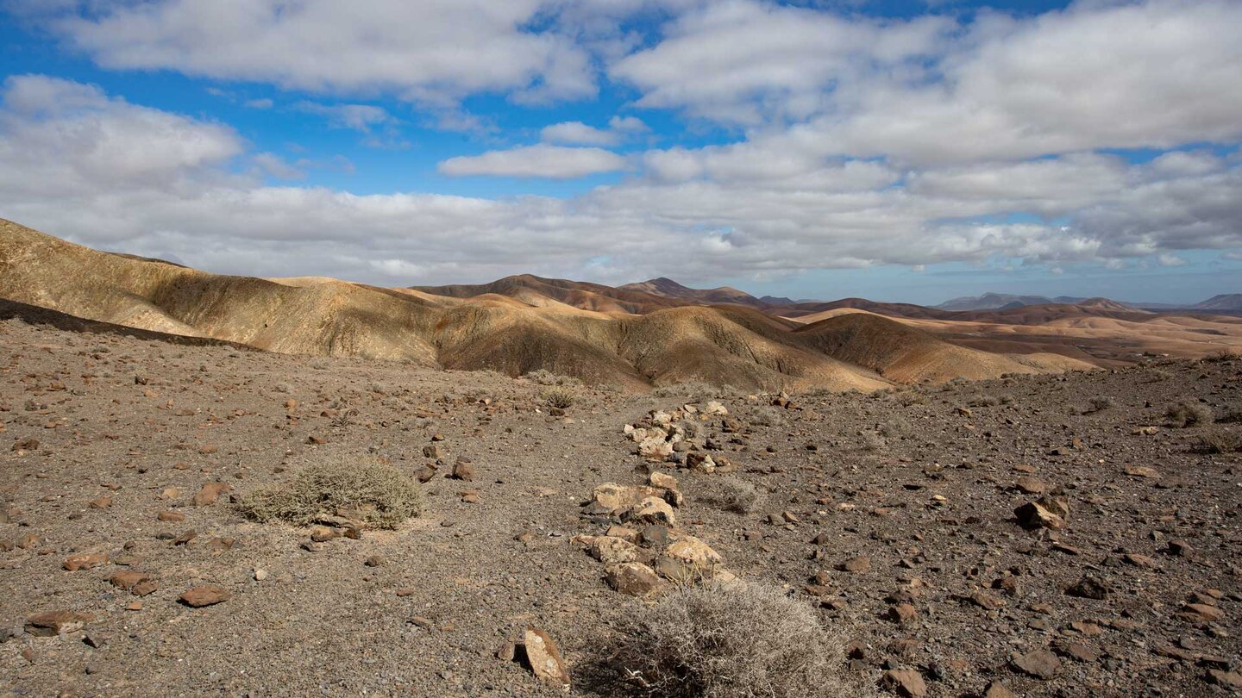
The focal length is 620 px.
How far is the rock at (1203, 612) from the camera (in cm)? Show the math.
Endpoints: (1181, 608), (1223, 616)
True size: about 33.8 cm
Size in the image = sqrt((1223 - 1181)^2 + (616 - 608)^2) = 43 px
Distance from the camera = focal length * true size / size in the image = 620 * 33.8 / 43 = 487.3 cm
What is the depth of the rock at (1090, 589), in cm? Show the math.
Endpoints: (1067, 587), (1110, 592)
True size: about 37.9 cm
Size in the image = sqrt((1110 - 1067)^2 + (592 - 587)^2) = 43 px
Distance from the camera = focal length * true size / size in the image = 620 * 37.9 / 43 = 546.5 cm
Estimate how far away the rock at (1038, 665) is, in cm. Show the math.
Endpoints: (1012, 656), (1060, 667)
True size: about 35.1 cm
Size in the image = sqrt((1060 - 1012)^2 + (667 - 656)^2) = 49 px
Distance from the camera = focal length * true size / size in the image = 620 * 35.1 / 49 = 444.1 cm
